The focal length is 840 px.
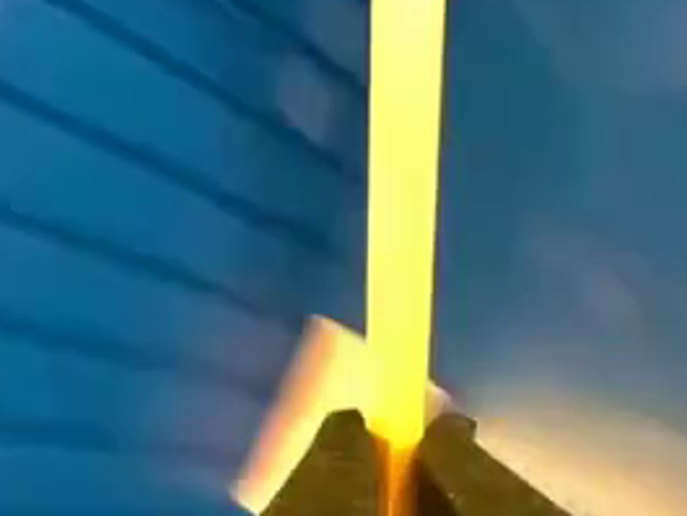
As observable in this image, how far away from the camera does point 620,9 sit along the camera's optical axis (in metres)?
0.319

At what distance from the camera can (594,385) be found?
0.289 metres

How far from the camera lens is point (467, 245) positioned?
323mm

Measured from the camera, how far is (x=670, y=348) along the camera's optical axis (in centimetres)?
27.9

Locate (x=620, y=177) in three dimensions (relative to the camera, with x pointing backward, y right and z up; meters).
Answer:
(-0.303, 0.099, 0.028)

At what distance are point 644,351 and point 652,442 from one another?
30 millimetres

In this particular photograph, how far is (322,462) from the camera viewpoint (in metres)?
0.088

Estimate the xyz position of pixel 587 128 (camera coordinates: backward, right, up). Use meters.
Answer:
(-0.315, 0.090, 0.047)

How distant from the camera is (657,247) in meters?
0.290

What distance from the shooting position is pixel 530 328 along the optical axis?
0.308 metres

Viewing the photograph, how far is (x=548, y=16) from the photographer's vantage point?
33.1 centimetres

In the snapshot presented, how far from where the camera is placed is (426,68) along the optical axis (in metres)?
0.085

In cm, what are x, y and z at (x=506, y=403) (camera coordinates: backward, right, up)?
(-30.2, 5.9, -5.3)

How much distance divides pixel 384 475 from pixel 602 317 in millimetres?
222

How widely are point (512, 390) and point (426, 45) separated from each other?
236 millimetres
